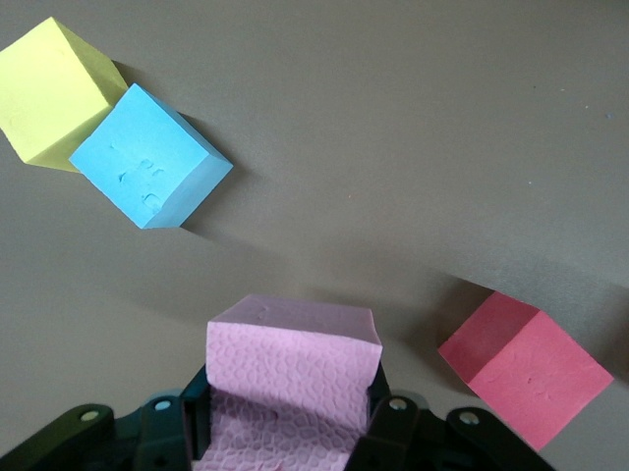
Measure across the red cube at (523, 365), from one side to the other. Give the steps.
Physical size ~ 6.1 cm
Edge pixels: (487, 404), (560, 327)
Size in the image = sqrt((560 - 487)**2 + (404 - 327)**2) = 106 px
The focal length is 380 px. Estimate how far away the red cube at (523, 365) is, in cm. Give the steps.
Distance from the camera = focal length * physical size / size in the image = 380 * 6.1 / 106 = 21.9 cm
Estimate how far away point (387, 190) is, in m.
0.28
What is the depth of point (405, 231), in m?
0.28
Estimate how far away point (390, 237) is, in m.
0.28
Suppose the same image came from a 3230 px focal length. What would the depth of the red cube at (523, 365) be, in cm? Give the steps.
Distance from the camera = focal length * physical size / size in the image = 3230 * 6.1 / 106 = 185.9 cm
